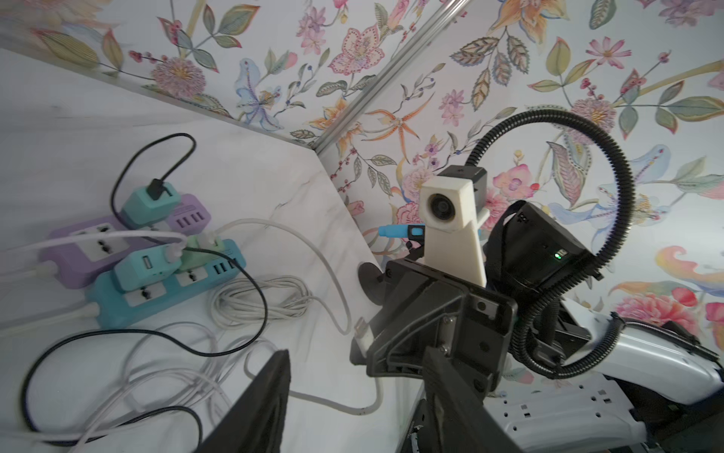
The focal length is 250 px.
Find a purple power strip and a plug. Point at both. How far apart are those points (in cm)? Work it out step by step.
Purple power strip: at (84, 260), depth ≈ 24.0 cm
Plug: at (147, 266), depth ≈ 23.8 cm
Offset across the image ≈ 6.2 cm
Depth offset = 24.0 - 23.8 = 0.2 cm
Straight-line distance = √(offset across the image² + depth offset²) = √(6.2² + 0.2²) = 6.2 cm
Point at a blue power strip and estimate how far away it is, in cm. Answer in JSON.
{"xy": [129, 307], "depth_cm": 24.7}
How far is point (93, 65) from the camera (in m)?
0.406
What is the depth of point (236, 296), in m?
0.360
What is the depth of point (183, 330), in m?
0.298
